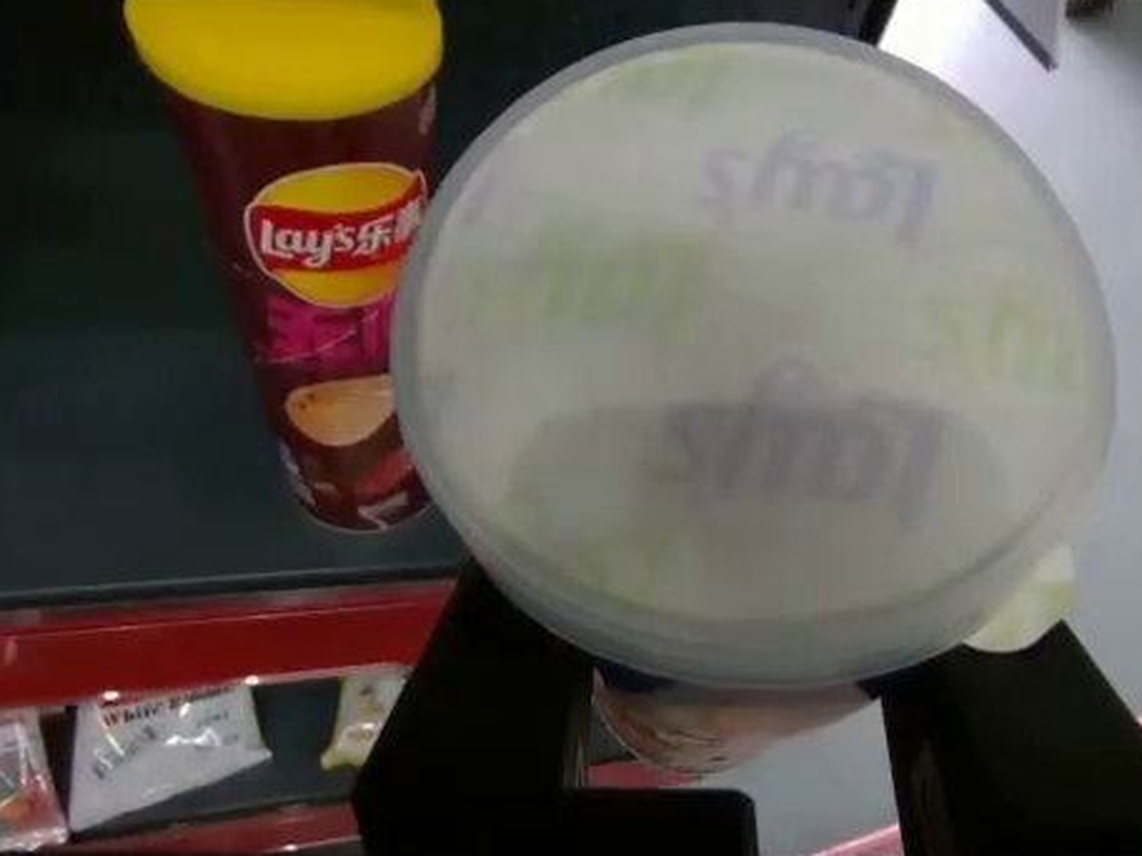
**So how far away from us is the translucent plastic lid at 755,369 in this picture?
(a) 4 centimeters (b) 3 centimeters (c) 7 centimeters**
(c)

**How wide should I open the fingers to get around the translucent plastic lid at 755,369?
(a) 7 centimeters (b) 3 centimeters (c) 14 centimeters**
(a)

